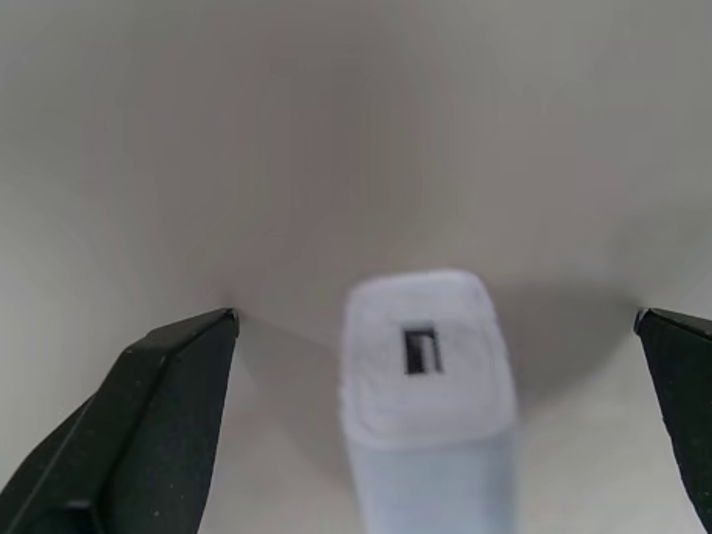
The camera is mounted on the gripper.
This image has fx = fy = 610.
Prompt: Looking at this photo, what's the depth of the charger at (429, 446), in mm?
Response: 76 mm from the camera.

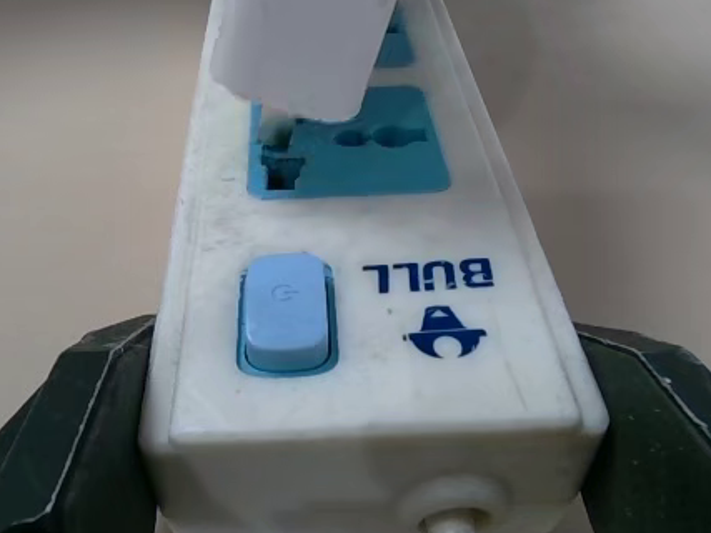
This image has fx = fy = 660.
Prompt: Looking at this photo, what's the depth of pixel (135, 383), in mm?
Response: 76 mm from the camera.

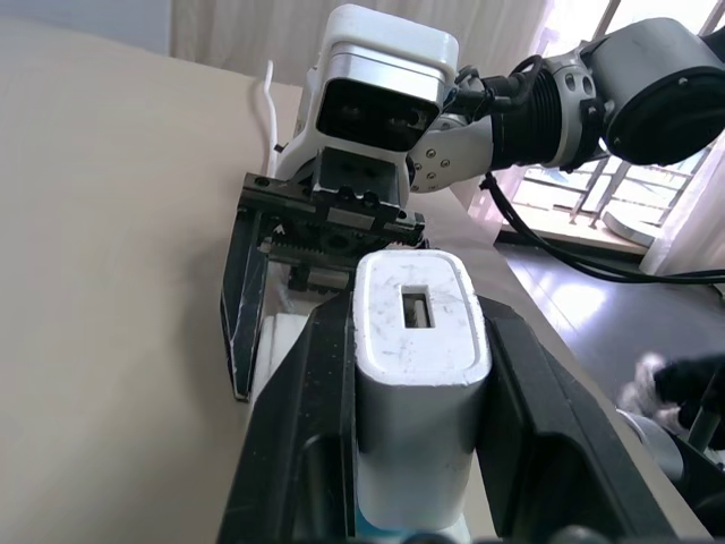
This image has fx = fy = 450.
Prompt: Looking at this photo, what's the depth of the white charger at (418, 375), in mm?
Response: 67 mm from the camera.

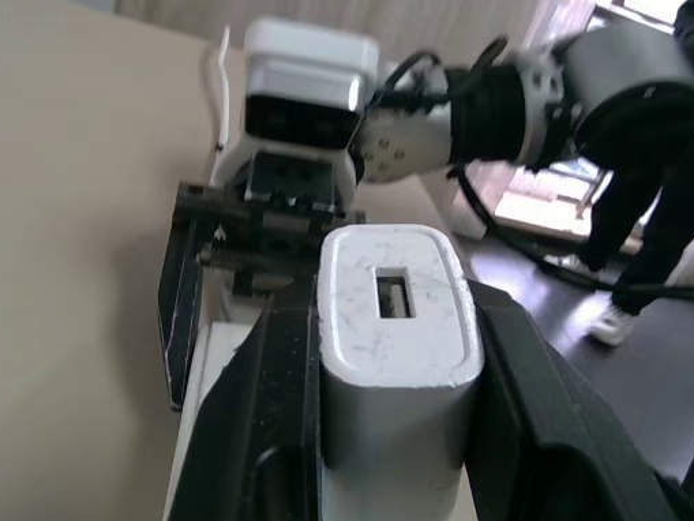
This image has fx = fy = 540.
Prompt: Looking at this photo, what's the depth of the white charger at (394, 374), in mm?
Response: 69 mm from the camera.

